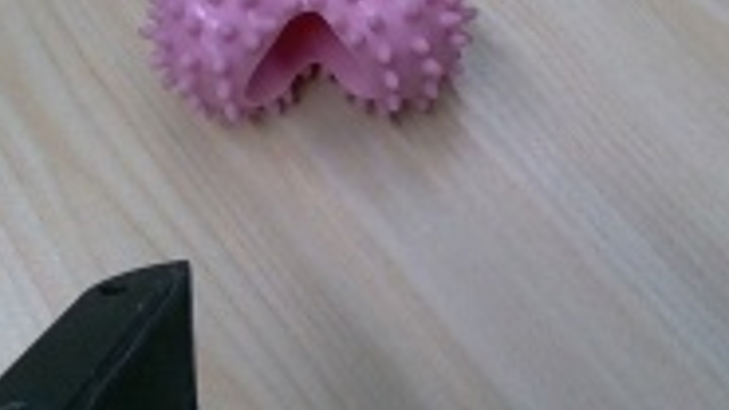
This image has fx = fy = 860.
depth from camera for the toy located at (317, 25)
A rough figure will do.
approximately 16 centimeters
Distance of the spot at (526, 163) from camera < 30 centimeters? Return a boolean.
true
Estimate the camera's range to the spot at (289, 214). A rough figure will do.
approximately 16 centimeters
